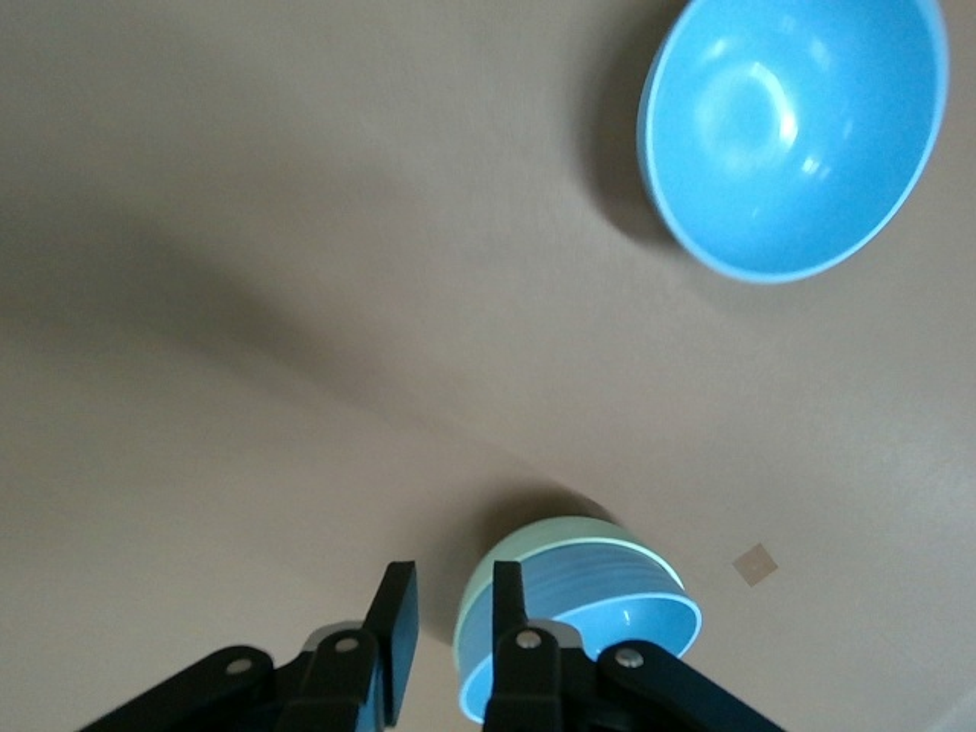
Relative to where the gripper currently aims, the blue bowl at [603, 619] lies 7.4cm right and 9.5cm down.
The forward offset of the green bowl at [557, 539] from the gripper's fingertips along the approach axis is 14.2cm.
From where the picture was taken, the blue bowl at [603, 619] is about 33.9cm away.
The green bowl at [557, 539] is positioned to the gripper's right.
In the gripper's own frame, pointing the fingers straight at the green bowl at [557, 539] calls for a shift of 4.4cm right and 3.7cm down.
